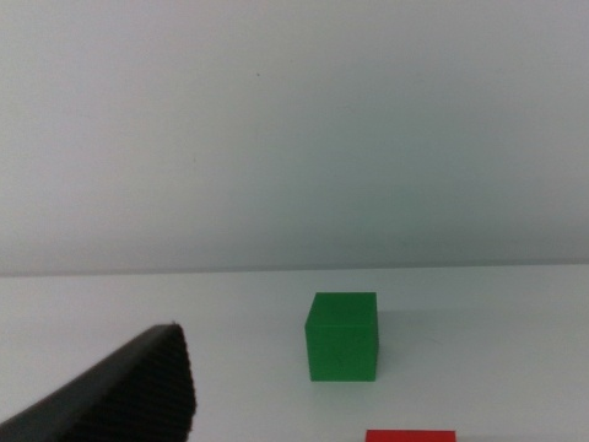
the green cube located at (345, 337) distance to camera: 16.3 inches
